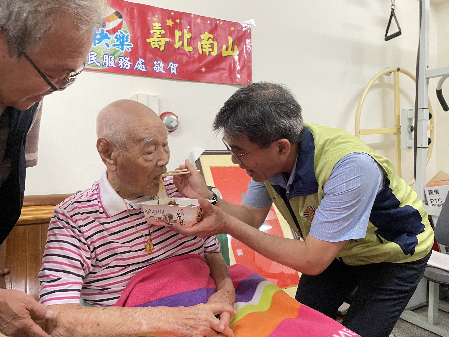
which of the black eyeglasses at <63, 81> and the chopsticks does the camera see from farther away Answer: chopsticks
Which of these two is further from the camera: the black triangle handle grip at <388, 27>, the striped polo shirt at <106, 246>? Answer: black triangle handle grip
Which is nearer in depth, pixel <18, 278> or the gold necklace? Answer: gold necklace
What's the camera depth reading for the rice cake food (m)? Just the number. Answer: 1.057
